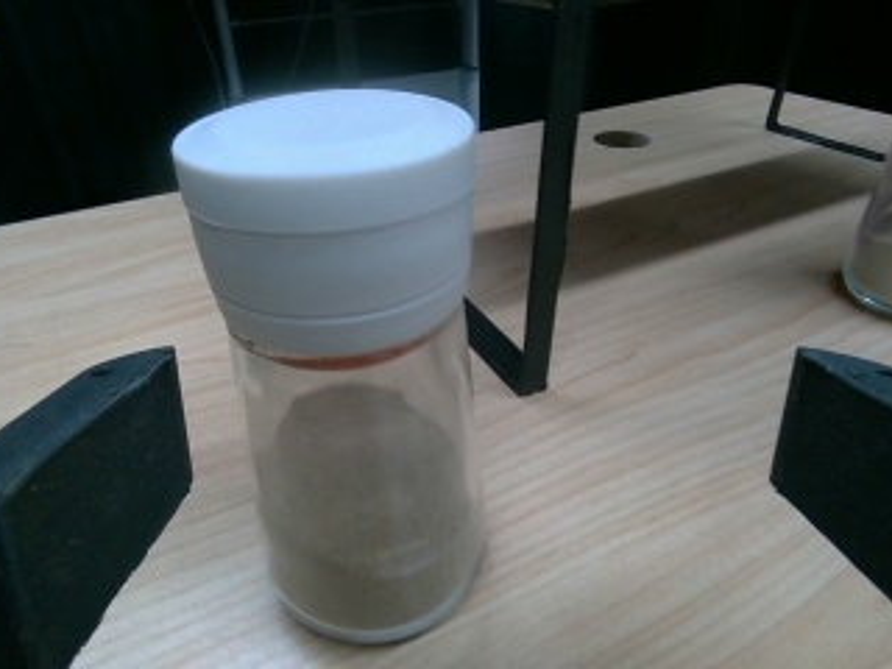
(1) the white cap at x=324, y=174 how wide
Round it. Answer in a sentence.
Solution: Measured across, the white cap at x=324, y=174 comes to 0.04 m.
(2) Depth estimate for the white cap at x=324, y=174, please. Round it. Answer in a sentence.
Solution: Seen from the camera, the white cap at x=324, y=174 lies at a depth of 0.08 m.
